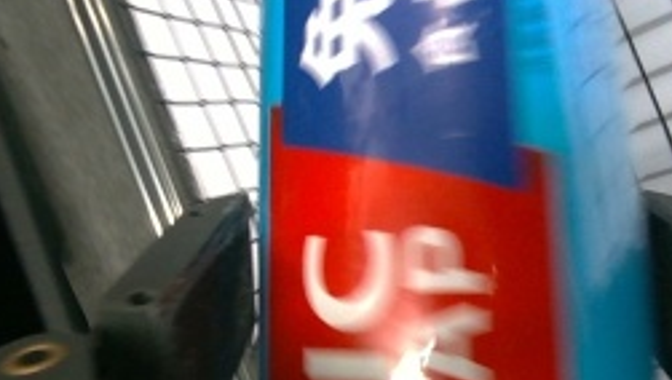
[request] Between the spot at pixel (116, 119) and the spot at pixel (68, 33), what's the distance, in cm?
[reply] 18.7cm
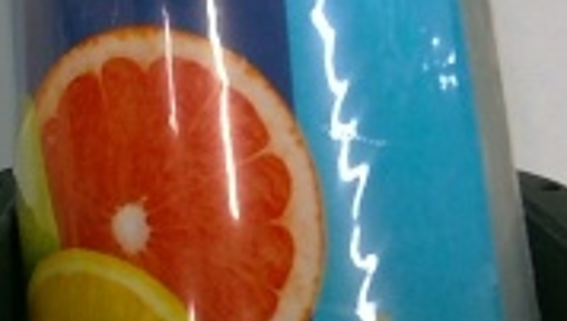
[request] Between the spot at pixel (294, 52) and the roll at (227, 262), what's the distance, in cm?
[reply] 2.1cm
